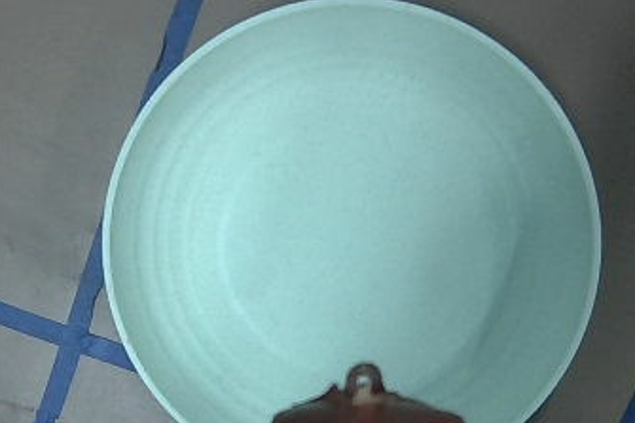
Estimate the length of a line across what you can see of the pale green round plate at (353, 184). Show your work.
True span ≈ 19.7 cm
Edges: (105, 249), (598, 211)
Apparent span = √((598 - 105)² + (249 - 211)²) = 494 px
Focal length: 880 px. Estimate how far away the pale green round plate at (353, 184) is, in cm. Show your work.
Distance = focal length × true span / apparent span = 880 × 19.7 / 494 = 35.1 cm
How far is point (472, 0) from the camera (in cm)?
35.8
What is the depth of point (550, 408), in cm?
38.5
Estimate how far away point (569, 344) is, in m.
0.355
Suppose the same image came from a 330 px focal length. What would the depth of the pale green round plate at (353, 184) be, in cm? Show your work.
Distance = focal length × true span / apparent span = 330 × 19.7 / 494 = 13.2 cm
